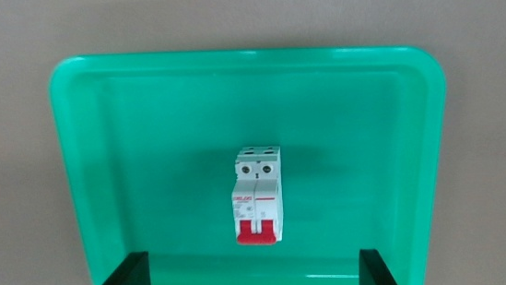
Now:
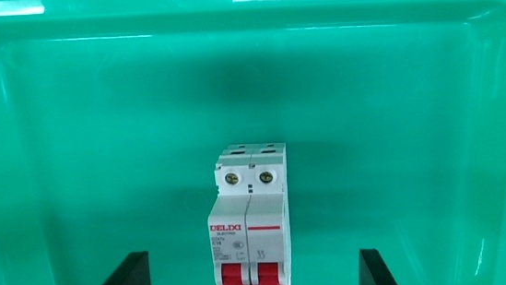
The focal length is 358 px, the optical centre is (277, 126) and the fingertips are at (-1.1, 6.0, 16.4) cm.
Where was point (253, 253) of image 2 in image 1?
[258, 213]
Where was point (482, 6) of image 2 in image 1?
[400, 66]
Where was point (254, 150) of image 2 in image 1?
[259, 151]
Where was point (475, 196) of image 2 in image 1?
[403, 182]
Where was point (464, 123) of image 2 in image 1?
[396, 134]
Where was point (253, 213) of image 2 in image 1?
[258, 190]
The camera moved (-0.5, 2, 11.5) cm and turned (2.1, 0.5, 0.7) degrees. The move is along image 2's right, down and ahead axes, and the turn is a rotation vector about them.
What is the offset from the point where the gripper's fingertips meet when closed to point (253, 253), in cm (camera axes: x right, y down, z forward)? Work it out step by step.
Same point in image 1: (258, 213)
Lens distortion: small
With the camera's turn undone = (258, 213) rotated by (-2.1, -0.5, -0.7) degrees = (256, 227)
Shift in y = 227 - 253 = -26 px
Pixels from centre = 227 - 126 = 101 px
Depth = (focal length * move down - pixels from centre * move ahead) / shift = (358 * 2 - 101 * 11.5) / (-26) = (716 - 1161.5) / (-26) = -445.5 / (-26) = 17.1 cm
Right of the camera = (x - centre x) * depth / focal length = (253 - 277) * 17.1 / 358 = -1.1 cm
Down from the camera = (y - centre y) * depth / focal length = (253 - 126) * 17.1 / 358 = 6.1 cm
From the fingertips = (right, down, depth) - fingertips = (-1.1, 6.1, 17.1) - (-1.1, 6.0, 16.4) = (0.0, 0.1, 0.7) cm
Would closing now pinch that exact spot? maybe
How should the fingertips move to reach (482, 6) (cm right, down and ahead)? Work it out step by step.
Same point in image 1: (400, 66)
Lens distortion: small
With the camera's turn undone = (400, 66) rotated by (-2.1, -0.5, -0.7) degrees = (395, 78)
Shift in x = 395 - 482 = -87 px
Pixels from centre = 395 - 277 = 118 px
Depth = (focal length * move right - pixels from centre * move ahead) / shift = (358 * (-0.5) - 118 * 11.5) / (-87) = (-179 - 1357) / (-87) = -1536 / (-87) = 17.7 cm
Right of the camera = (x - centre x) * depth / focal length = (482 - 277) * 17.7 / 358 = 10.1 cm
Down from the camera = (y - centre y) * depth / focal length = (6 - 126) * 17.7 / 358 = -5.9 cm
From the fingertips = (right, down, depth) - fingertips = (10.1, -5.9, 17.7) - (-1.1, 6.0, 16.4) = (11.2, -11.9, 1.3) cm
Would closing now pinch that exact spot? no
